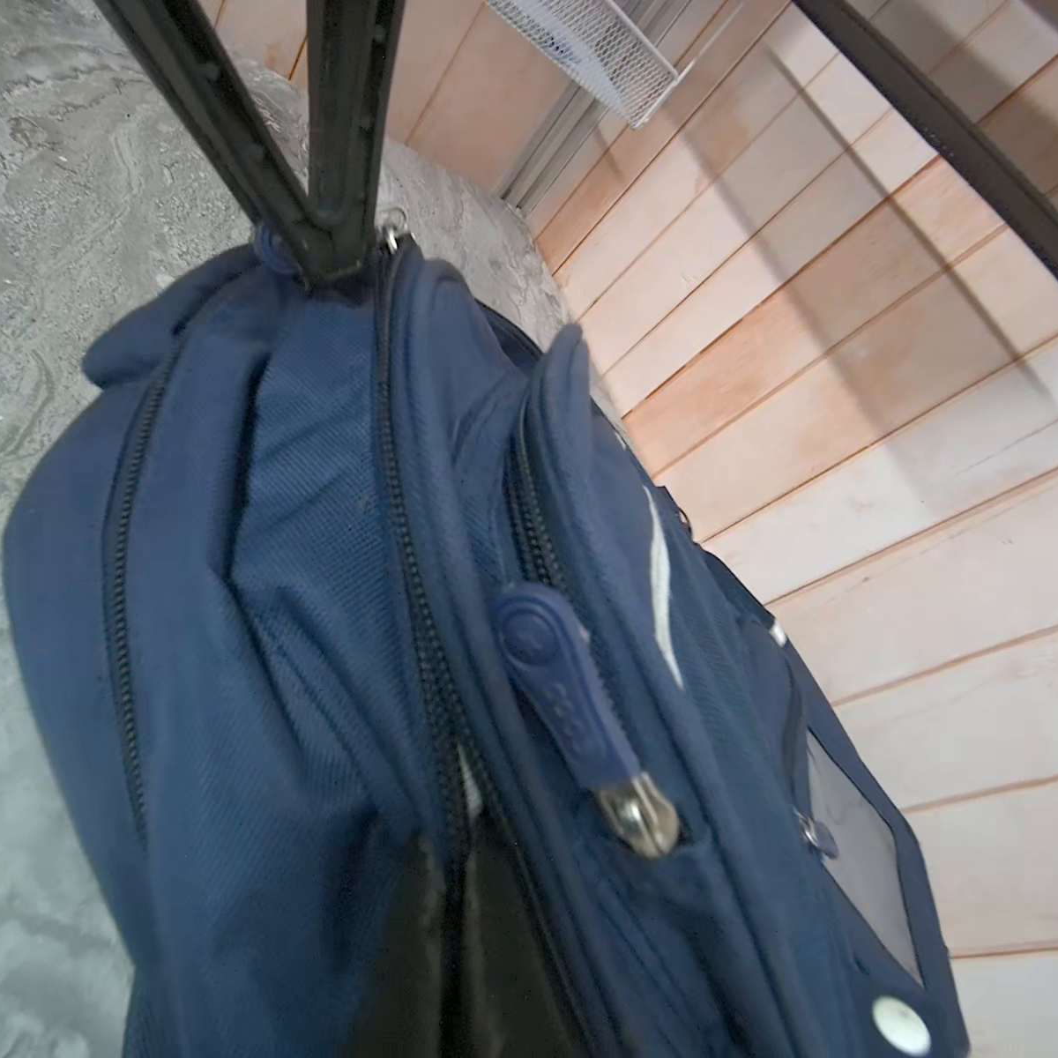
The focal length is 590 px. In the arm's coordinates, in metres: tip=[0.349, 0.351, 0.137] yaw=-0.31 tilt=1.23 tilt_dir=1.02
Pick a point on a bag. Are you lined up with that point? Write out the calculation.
Bag: pixel (473, 799)
Going straight down, the gripper lands at: (441, 855)
Offset right in the image: about -0.004 m
Offset up in the image: about 0.004 m
Image right, in the arm's axes = (cos(yaw), sin(yaw)) = (cos(-0.31), sin(-0.31)) = (0.952, -0.305)
Image up, in the arm's axes = (-sin(yaw), cos(yaw)) = (0.305, 0.952)
Move = offset right * image right + offset up * image up = -0.004 * (0.952, -0.305) + 0.004 * (0.305, 0.952) = (-0.003, 0.005) m
Target = tip + move = (0.349, 0.351) + (-0.003, 0.005) = (0.346, 0.356) m
Distance to move = sqrt((-0.003)^2 + 0.005^2) = 0.006 m
Lined up (within 0.02 m)? 0.006 < 0.02, so yes
